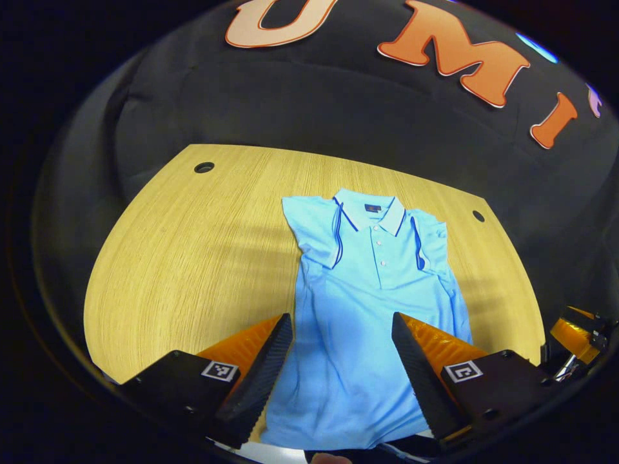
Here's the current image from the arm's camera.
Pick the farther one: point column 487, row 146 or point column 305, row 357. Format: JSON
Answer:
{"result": "point column 487, row 146"}
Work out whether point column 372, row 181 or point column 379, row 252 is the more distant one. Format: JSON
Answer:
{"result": "point column 372, row 181"}
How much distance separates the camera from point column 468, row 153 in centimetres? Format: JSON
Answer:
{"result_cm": 44.8}
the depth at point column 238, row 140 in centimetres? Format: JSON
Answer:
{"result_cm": 55.5}
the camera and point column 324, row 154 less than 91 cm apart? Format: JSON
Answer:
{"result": true}
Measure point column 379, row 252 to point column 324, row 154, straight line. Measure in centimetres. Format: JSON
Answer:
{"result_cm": 38.4}
